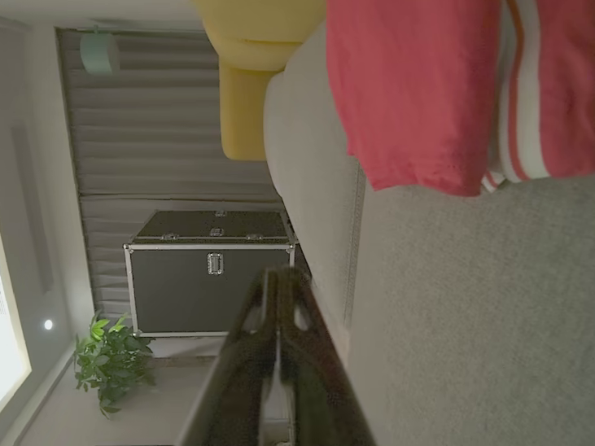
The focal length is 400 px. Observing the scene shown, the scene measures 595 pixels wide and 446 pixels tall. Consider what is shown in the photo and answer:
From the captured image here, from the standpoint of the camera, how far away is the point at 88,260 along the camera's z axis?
3.795 metres

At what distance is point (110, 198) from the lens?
11.965 feet

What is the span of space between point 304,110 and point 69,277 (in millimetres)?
3755

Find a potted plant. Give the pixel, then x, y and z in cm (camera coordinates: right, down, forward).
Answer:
[108,360], at (-155.2, 112.8, 315.5)

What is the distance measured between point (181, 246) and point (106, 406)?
1606 millimetres

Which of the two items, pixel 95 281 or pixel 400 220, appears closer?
pixel 400 220

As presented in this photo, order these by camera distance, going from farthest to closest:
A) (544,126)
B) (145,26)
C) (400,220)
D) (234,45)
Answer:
1. (145,26)
2. (234,45)
3. (400,220)
4. (544,126)

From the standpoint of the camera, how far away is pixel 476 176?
15.7cm

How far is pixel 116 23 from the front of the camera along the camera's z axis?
2984mm

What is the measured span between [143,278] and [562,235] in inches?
111.60

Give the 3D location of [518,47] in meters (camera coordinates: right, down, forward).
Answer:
(0.080, -0.064, 0.154)

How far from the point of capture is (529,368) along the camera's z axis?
0.160 m

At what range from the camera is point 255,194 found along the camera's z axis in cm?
375.9

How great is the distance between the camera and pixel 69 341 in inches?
155.02

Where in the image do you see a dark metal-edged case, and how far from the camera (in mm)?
[210, 273], 2760 mm

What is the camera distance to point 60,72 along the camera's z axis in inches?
128.83

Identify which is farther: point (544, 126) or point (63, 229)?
point (63, 229)

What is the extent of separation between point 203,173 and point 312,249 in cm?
303.8

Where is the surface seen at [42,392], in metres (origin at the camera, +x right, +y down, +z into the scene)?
(-2.190, 1.458, 3.227)
